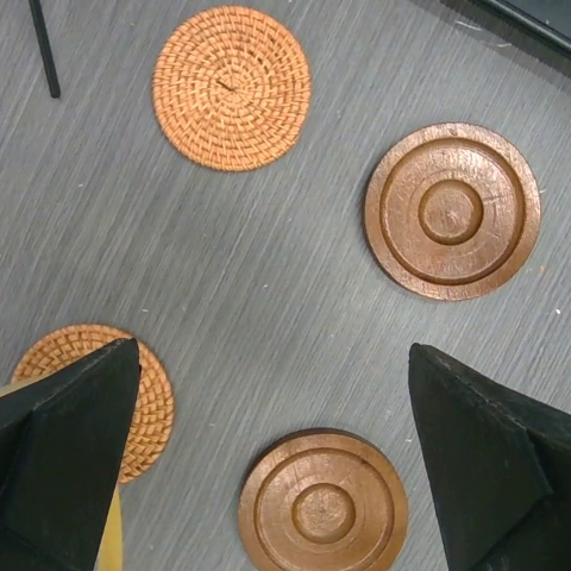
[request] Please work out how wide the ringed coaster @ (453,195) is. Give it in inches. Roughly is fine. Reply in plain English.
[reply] About 4 inches across.
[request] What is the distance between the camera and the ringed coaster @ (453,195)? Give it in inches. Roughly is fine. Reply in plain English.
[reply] 13 inches.
